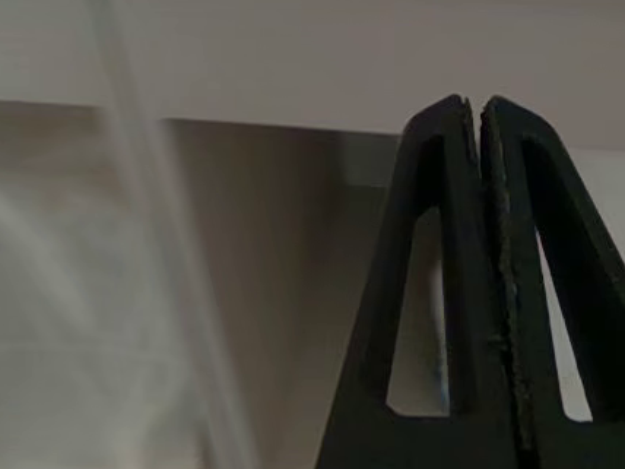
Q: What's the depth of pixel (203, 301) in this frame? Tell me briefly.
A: Looking through the camera, pixel (203, 301) is about 587 mm away.
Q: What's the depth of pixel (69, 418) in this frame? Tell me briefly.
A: Looking through the camera, pixel (69, 418) is about 781 mm away.
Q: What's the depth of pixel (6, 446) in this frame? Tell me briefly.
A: Looking through the camera, pixel (6, 446) is about 790 mm away.
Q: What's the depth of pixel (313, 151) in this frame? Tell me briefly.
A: Looking through the camera, pixel (313, 151) is about 806 mm away.
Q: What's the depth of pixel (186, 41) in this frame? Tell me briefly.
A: Looking through the camera, pixel (186, 41) is about 430 mm away.
